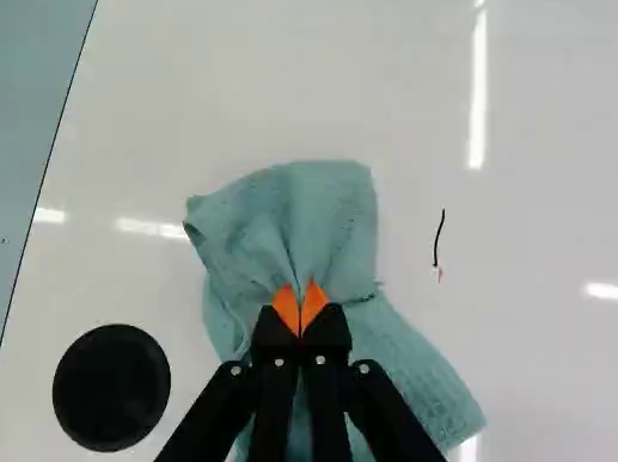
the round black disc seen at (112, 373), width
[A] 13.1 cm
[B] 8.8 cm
B
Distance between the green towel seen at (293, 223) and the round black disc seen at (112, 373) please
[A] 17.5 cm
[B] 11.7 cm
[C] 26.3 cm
A
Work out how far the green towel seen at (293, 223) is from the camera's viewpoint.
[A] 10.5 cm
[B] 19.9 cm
B
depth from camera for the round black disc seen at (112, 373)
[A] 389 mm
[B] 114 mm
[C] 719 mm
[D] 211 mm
D
